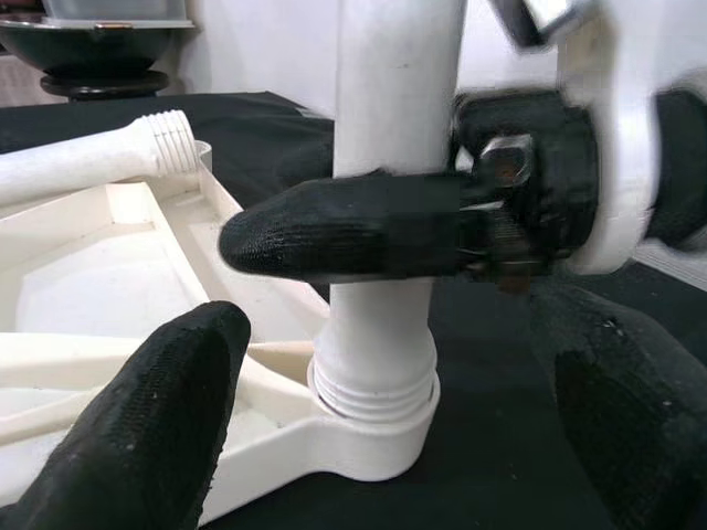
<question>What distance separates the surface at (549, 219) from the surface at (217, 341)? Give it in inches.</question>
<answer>3.3 in</answer>
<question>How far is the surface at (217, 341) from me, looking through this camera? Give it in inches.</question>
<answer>3.3 in</answer>
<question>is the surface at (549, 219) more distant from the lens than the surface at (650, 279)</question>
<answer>no</answer>
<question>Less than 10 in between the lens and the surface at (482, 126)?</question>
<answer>yes</answer>
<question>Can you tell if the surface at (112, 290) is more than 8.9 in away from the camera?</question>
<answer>yes</answer>
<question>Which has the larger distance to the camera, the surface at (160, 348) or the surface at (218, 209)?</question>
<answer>the surface at (218, 209)</answer>
